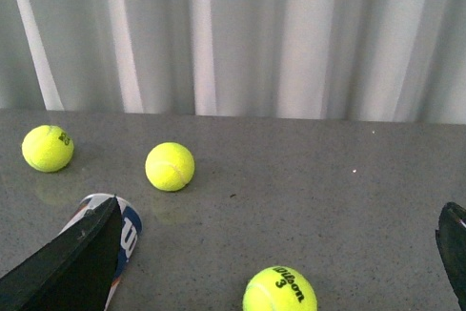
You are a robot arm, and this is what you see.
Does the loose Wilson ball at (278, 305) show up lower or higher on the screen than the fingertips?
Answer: Lower.
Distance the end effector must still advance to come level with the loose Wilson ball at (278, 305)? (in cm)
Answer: Around 13 cm.
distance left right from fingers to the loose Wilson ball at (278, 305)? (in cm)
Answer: 2 cm to the right.
